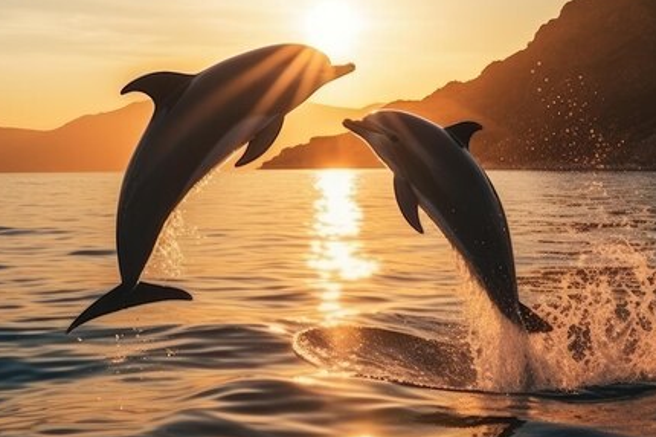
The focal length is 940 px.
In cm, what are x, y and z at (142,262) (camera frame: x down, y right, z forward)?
(35, -149, 754)

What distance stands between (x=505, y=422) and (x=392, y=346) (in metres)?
4.48

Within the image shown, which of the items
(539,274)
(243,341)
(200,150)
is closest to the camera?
(200,150)

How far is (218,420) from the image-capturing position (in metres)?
9.64

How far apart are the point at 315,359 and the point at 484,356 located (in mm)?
2255

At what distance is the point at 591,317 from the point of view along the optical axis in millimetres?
17280

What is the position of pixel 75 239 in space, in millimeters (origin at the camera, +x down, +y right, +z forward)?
(741, -9054, 33446)

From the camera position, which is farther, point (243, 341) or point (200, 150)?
point (243, 341)

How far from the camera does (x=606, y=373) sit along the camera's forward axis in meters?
12.1

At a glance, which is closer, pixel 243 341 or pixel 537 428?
pixel 537 428

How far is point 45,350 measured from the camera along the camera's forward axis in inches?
531

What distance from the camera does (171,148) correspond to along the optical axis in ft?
23.9

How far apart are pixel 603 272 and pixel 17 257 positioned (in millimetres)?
16131

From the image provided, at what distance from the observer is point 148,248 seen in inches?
295

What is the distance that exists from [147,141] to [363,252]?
22882 mm

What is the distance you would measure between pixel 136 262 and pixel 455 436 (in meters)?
3.57

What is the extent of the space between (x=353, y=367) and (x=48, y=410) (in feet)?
12.9

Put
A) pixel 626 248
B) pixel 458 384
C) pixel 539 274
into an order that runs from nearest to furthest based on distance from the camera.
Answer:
pixel 458 384
pixel 539 274
pixel 626 248

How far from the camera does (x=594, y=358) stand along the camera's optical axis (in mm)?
12932

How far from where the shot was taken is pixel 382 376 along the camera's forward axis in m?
11.7

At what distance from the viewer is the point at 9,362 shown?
1268 cm

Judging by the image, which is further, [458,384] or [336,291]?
[336,291]

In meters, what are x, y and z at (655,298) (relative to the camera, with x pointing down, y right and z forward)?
(1.59, 6.50, 19.06)
